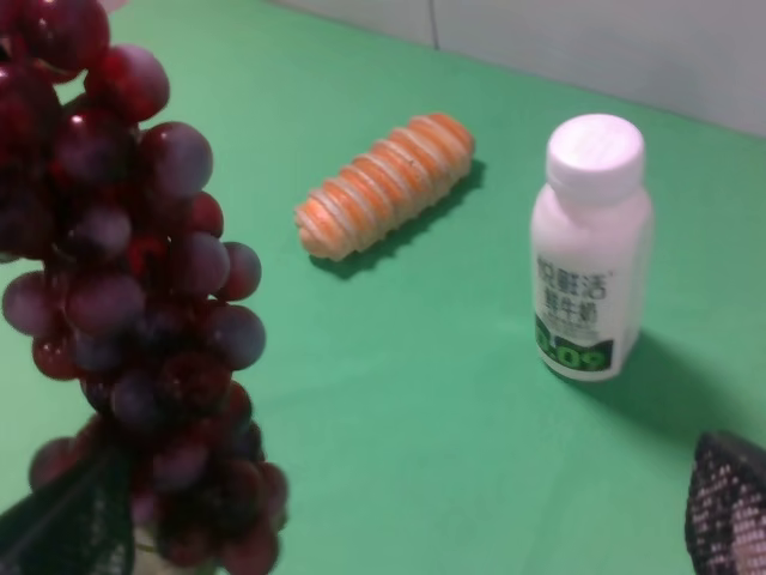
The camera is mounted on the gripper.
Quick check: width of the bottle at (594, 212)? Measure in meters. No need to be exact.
About 0.05 meters, judging by the image.

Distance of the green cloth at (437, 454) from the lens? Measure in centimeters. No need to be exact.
Somewhere near 39 centimeters.

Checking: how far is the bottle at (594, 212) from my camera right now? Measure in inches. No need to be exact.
Close to 12 inches.

